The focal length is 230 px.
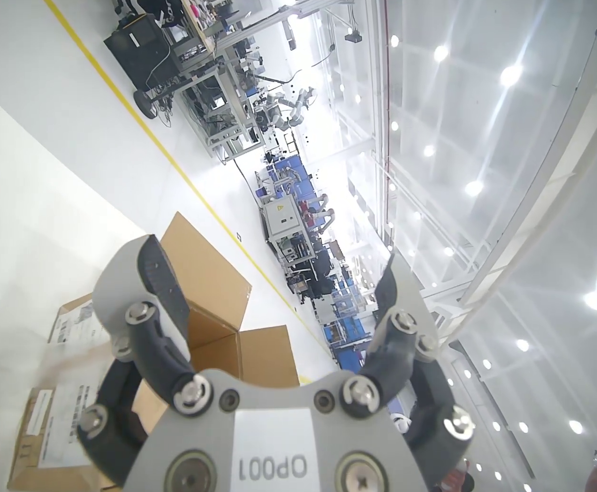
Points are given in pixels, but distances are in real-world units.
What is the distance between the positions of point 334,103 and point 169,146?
527.9cm

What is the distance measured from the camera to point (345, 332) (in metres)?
6.47

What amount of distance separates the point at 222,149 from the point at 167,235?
13.248ft

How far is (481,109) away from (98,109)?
451.3 centimetres

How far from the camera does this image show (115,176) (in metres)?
1.33

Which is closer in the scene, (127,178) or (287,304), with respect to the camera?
(127,178)

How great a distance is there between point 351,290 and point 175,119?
5.68 metres

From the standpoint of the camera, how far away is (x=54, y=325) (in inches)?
11.78

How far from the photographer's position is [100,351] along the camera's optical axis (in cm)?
24.4

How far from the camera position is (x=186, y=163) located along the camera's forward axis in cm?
241.5

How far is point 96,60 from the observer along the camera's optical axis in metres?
1.43

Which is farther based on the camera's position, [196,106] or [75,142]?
[196,106]

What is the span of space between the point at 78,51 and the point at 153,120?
2.521 feet

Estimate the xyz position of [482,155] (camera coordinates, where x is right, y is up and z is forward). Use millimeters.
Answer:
(2852, 1388, 3507)

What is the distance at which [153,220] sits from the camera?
1571 millimetres

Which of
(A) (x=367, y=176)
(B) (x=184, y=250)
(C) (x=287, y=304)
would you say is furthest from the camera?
(A) (x=367, y=176)

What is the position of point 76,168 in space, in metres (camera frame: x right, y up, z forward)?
(-1.191, 0.414, 1.069)

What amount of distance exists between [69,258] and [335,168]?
670.6cm

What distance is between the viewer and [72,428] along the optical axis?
196mm

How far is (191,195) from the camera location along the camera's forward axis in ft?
7.44

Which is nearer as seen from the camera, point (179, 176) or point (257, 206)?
point (179, 176)

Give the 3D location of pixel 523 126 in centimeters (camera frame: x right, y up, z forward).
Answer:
(285.0, 150.4, 277.6)

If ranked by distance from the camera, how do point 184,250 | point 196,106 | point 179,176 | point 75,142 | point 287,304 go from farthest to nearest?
point 287,304
point 196,106
point 179,176
point 75,142
point 184,250
